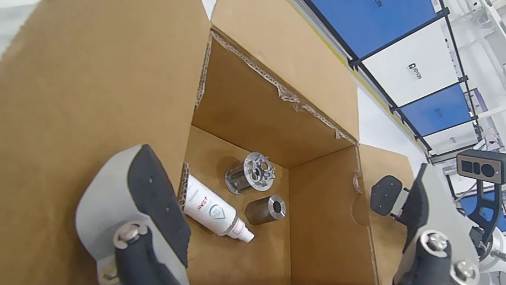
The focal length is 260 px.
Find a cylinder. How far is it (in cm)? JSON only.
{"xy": [265, 210], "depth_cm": 38.1}
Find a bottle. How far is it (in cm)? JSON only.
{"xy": [206, 206], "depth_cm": 31.5}
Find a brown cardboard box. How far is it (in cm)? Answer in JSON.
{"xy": [223, 80], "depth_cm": 29.8}
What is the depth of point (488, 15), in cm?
514.1
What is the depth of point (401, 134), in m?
4.21
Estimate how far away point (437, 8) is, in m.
2.54
